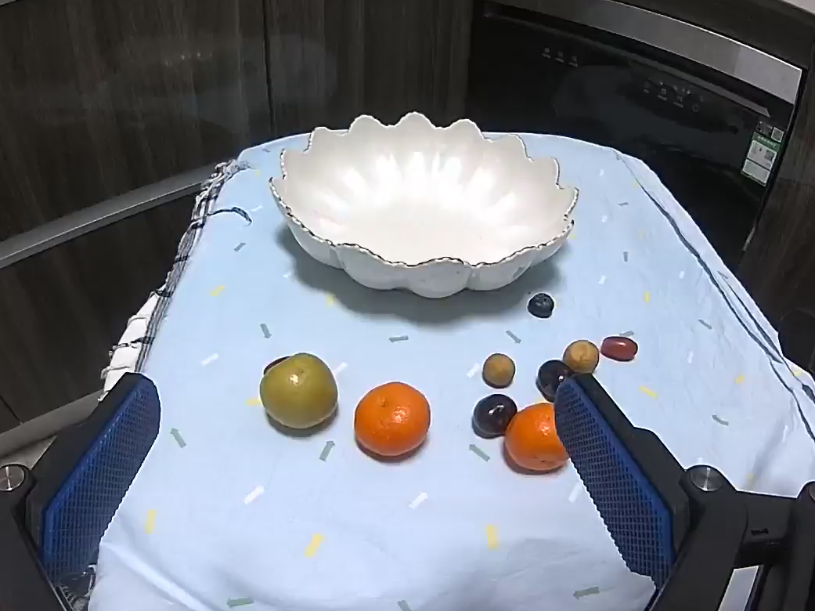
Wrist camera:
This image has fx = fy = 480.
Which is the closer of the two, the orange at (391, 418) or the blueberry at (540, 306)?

I'd say the orange.

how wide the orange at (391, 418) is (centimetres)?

I'd say 4.6 cm.

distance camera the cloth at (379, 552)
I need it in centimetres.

The camera is 22.4 cm from the cloth at (379, 552).

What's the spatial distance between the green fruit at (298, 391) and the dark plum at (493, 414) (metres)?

Just about 0.122 m.

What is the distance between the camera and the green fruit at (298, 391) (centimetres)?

Its depth is about 27.6 cm.

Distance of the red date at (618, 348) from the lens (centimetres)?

It's roughly 33.1 cm from the lens.

